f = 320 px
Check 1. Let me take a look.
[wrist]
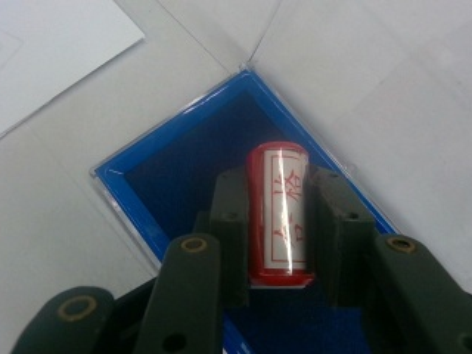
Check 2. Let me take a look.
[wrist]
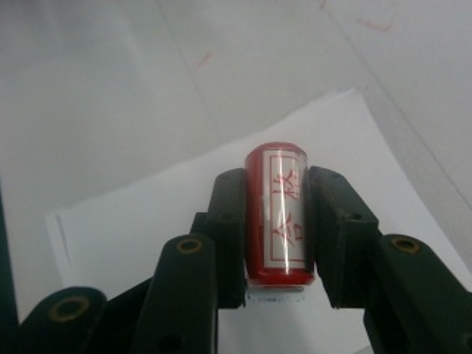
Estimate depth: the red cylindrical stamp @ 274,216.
The camera is 3.5 inches from the red cylindrical stamp @ 274,216.

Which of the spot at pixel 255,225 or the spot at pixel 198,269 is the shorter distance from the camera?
Going with the spot at pixel 198,269.

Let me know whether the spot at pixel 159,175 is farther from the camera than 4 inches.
Yes

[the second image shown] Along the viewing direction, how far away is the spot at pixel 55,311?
Maybe 2.3 inches.

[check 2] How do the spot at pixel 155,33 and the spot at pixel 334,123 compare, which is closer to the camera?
It looks like the spot at pixel 334,123 is nearer.

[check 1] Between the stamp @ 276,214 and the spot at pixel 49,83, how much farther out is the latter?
Roughly 2.7 inches.

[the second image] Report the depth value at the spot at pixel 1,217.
Roughly 6.1 inches.

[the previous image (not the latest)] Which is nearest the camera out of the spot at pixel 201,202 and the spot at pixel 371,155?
The spot at pixel 201,202 is the nearer one.

